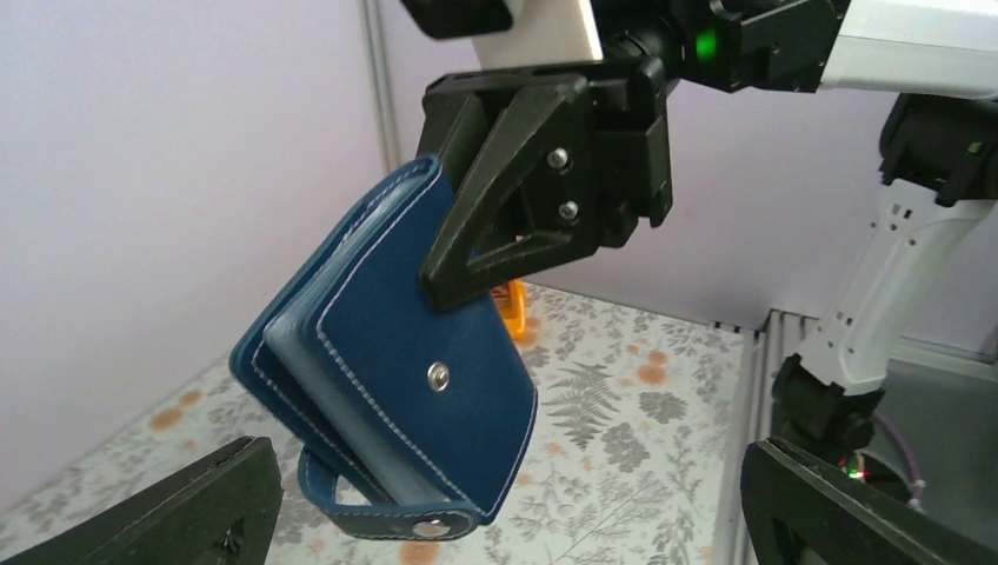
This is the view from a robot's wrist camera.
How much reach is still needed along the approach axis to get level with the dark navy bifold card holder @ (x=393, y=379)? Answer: 5 cm
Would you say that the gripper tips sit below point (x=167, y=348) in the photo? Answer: Yes
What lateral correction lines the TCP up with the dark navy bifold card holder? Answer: Left by 3 cm
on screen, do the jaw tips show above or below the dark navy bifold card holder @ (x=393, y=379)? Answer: Below
